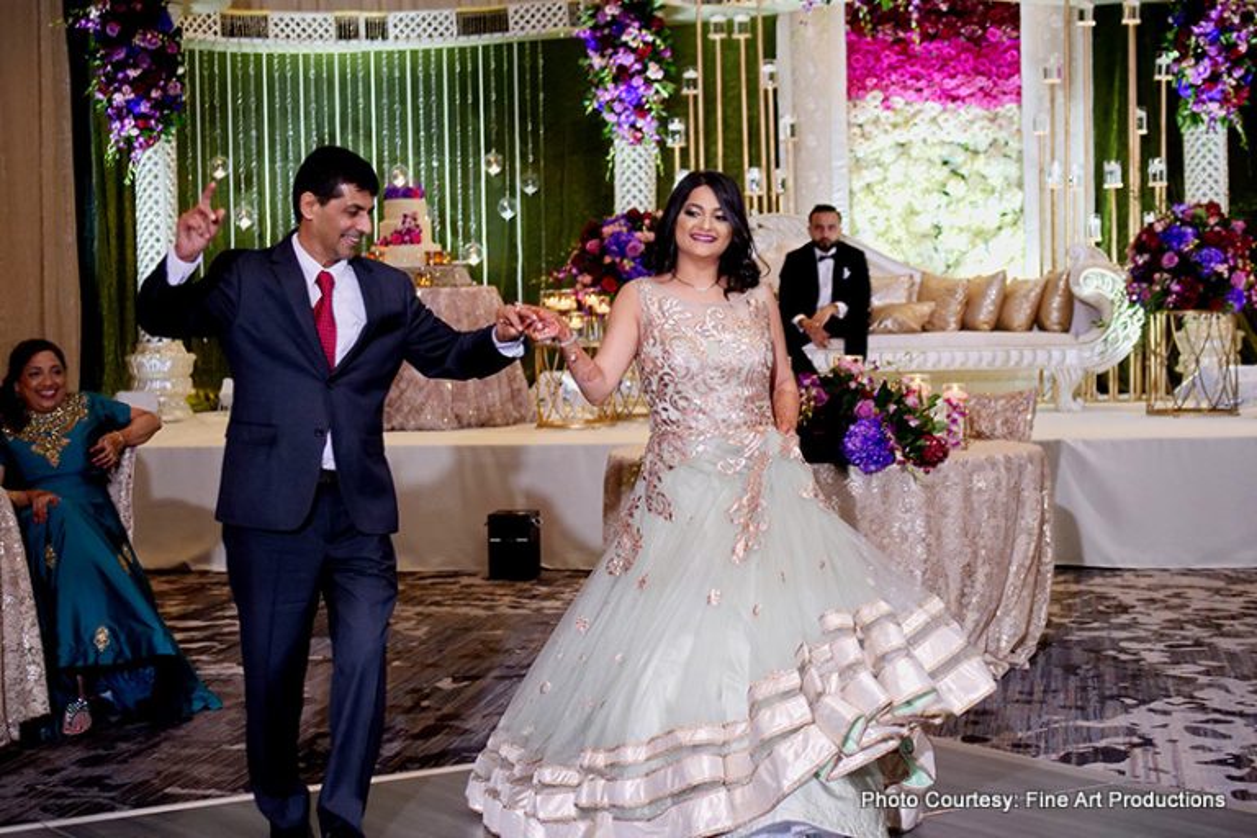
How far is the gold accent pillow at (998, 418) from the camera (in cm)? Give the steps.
Edge pixels: (968, 414), (1035, 414)
Real span: about 26.2 cm
Apparent span = 1035 - 968 = 67 px
Focal length: about 1730 px
Distance = focal length * real span / apparent span = 1730 * 26.2 / 67 = 676.5 cm
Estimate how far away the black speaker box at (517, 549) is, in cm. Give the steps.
Edge pixels: (513, 509), (513, 581)
Real span: about 34.9 cm
Apparent span = 581 - 509 = 72 px
Distance = focal length * real span / apparent span = 1730 * 34.9 / 72 = 838.6 cm
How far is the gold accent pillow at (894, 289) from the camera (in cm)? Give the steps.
Edge pixels: (871, 289), (916, 289)
Real span: about 32.7 cm
Apparent span = 916 - 871 = 45 px
Distance = focal length * real span / apparent span = 1730 * 32.7 / 45 = 1257.1 cm
